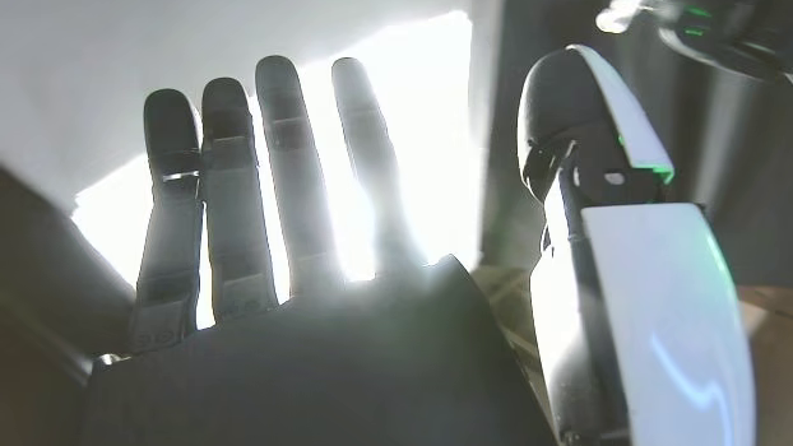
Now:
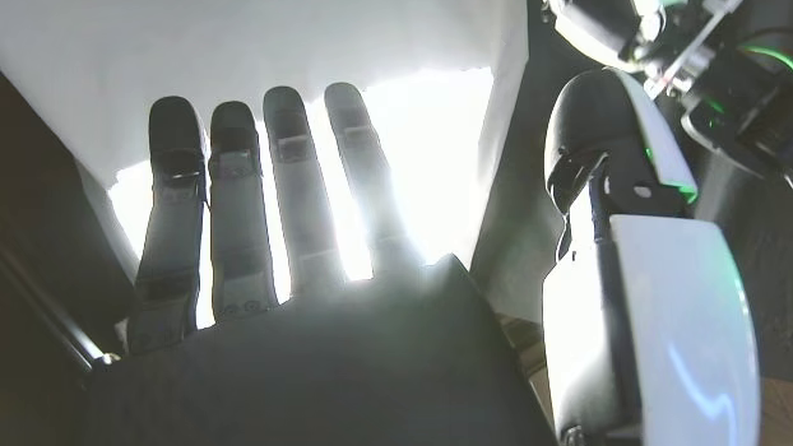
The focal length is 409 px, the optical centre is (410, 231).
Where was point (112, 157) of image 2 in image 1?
[70, 181]
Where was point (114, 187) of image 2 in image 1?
[76, 212]
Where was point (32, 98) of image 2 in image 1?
out of view
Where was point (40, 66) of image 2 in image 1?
out of view
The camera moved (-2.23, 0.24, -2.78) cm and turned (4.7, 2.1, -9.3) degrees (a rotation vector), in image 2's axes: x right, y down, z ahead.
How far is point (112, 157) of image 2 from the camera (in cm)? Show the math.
Match in image 1: (70, 181)
Lens distortion: too large to triangulate
Depth by eye: about 31.8 cm
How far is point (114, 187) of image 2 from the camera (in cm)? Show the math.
Match in image 1: (76, 212)
Lens distortion: too large to triangulate
Depth by eye: about 32.9 cm
